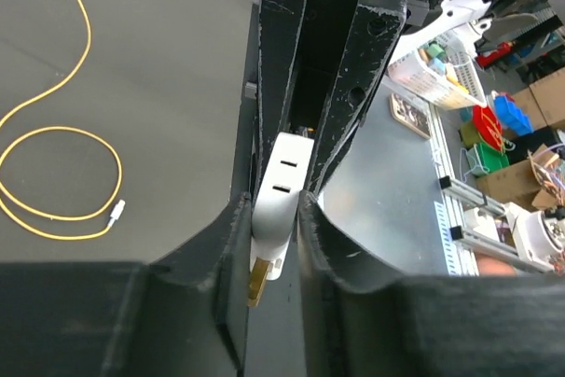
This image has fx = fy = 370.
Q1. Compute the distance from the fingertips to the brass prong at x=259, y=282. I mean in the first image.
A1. 34 mm.

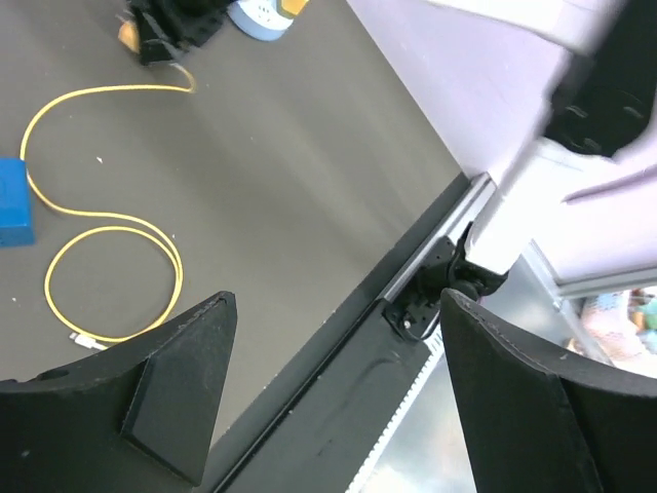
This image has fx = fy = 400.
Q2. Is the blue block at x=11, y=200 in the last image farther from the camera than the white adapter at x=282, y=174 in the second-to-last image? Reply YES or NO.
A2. YES.

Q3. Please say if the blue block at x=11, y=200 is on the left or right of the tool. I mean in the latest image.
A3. Left.

